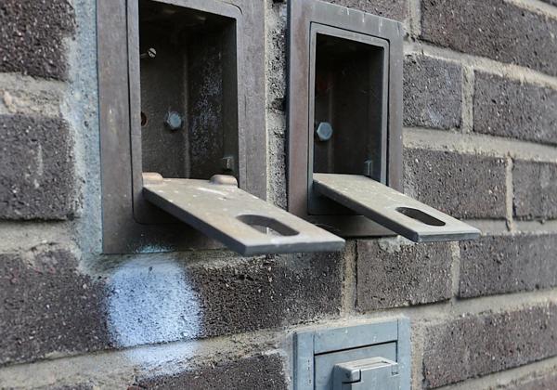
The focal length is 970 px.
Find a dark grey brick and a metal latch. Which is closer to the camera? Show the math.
Dark grey brick: at (268, 292), depth ≈ 82.7 cm
Metal latch: at (236, 215), depth ≈ 71.0 cm
Depths: 71.0 < 82.7
Closer to the camera: metal latch
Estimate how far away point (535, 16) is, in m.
1.106
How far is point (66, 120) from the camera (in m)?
0.719
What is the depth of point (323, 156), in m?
0.930
